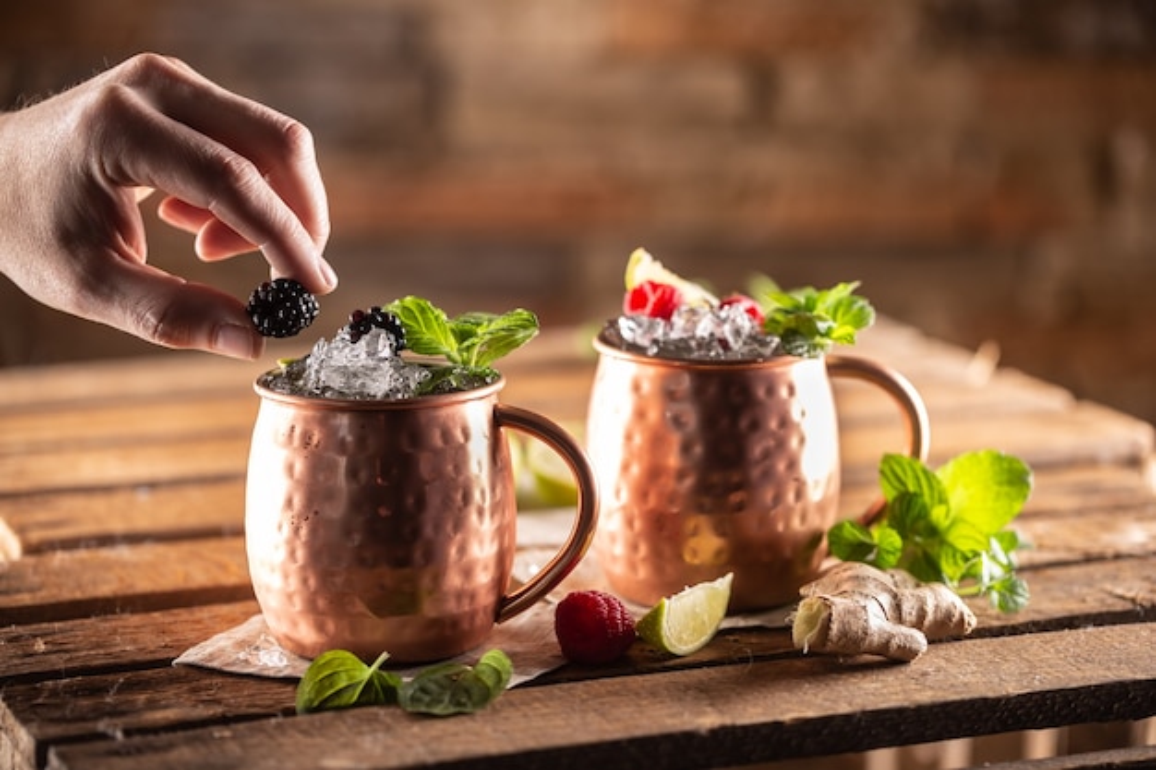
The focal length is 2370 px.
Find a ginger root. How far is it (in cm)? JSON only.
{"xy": [876, 613], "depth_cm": 83.3}
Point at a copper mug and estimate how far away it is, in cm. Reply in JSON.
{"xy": [394, 521], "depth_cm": 80.5}
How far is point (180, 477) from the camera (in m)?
1.10
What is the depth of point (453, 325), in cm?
84.6
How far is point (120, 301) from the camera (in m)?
0.86
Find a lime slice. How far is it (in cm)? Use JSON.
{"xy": [687, 617], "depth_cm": 84.2}
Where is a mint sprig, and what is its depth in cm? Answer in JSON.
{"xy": [405, 693], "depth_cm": 78.5}
